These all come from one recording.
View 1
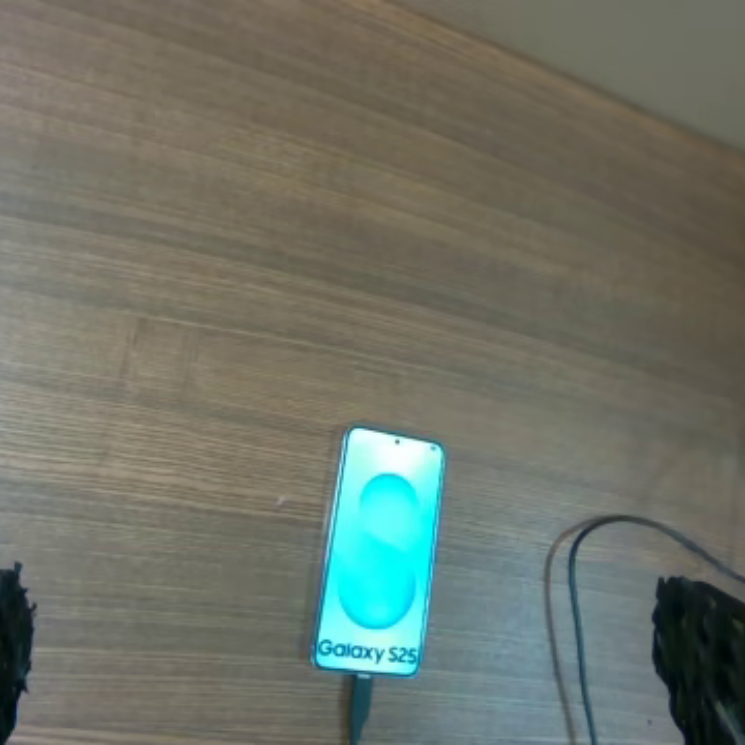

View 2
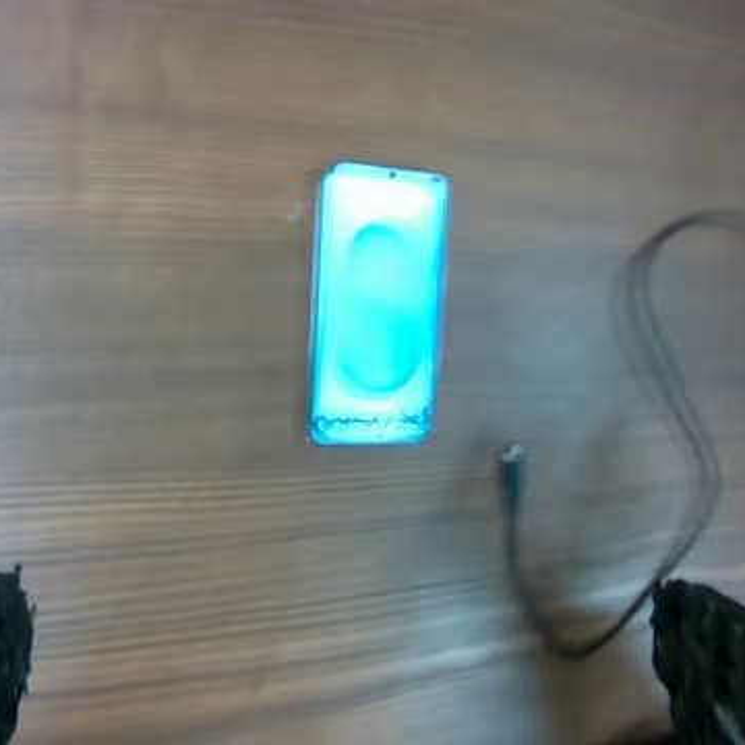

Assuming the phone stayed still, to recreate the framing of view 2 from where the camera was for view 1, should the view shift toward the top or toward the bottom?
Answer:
toward the bottom
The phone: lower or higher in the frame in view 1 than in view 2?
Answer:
lower
